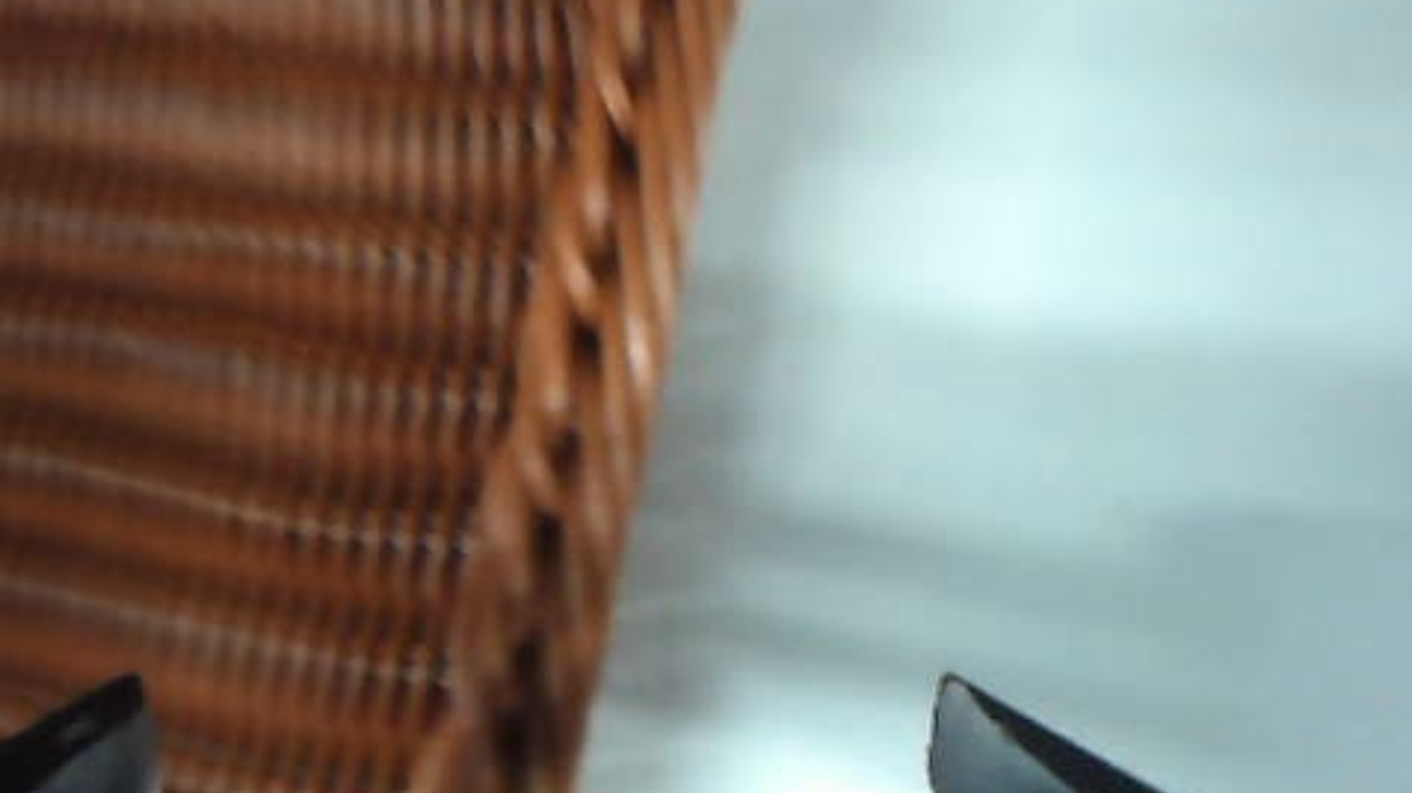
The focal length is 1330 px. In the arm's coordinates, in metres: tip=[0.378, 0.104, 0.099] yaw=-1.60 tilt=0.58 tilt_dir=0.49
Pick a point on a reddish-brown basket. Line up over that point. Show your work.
Reddish-brown basket: pixel (137, 170)
Where the gripper would land: (690, 683)
Offset right in the image ≈ -0.093 m
Offset up in the image ≈ 0.085 m
Image right, in the arm's axes = (cos(yaw), sin(yaw)) = (cos(-1.60), sin(-1.60)) = (-0.029, -1.000)
Image up, in the arm's axes = (-sin(yaw), cos(yaw)) = (1.000, -0.029)
Move = offset right × image right + offset up × image up = -0.093 × (-0.029, -1.000) + 0.085 × (1.000, -0.029) = (0.088, 0.091) m
Goal = tip + move = (0.378, 0.104) + (0.088, 0.091) = (0.466, 0.195) m
Length of the move = √(0.088² + 0.091²) = 0.127 m
Lined up before the move (within 0.02 m)? 0.127 ≥ 0.02, so no
